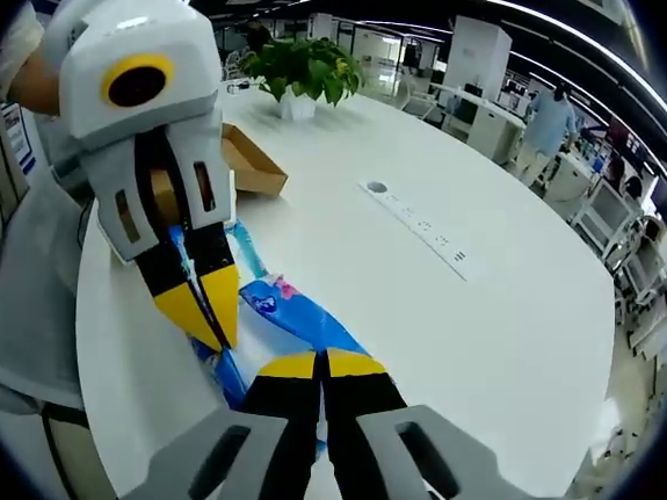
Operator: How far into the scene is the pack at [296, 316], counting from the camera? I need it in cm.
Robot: 14.4 cm
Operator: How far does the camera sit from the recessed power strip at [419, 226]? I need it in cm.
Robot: 40.8 cm
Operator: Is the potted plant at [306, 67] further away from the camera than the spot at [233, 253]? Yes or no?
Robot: yes
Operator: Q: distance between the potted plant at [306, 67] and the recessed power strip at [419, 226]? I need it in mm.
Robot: 536 mm
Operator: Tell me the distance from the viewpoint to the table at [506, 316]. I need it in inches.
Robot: 11.7 in
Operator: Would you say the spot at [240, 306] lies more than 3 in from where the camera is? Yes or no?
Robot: yes
